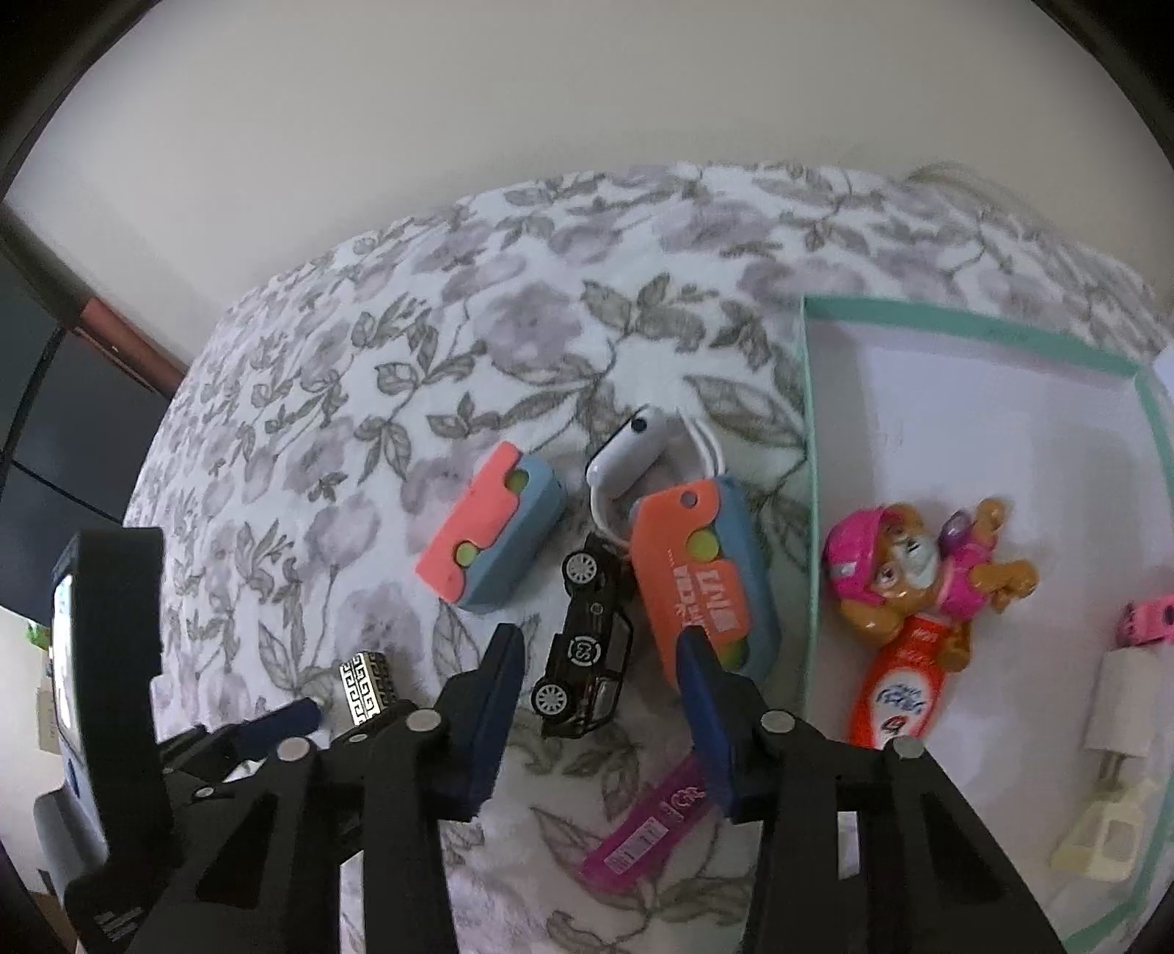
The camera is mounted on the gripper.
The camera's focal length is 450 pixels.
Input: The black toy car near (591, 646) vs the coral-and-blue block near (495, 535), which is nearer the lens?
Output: black toy car
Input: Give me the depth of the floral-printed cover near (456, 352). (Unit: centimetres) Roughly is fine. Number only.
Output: 26
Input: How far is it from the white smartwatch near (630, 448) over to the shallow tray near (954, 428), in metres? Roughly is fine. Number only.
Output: 0.15
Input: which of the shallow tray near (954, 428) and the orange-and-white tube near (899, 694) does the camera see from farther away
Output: shallow tray
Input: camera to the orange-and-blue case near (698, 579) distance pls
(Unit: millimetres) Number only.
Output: 136
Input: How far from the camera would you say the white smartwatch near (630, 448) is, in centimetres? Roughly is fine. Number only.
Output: 16
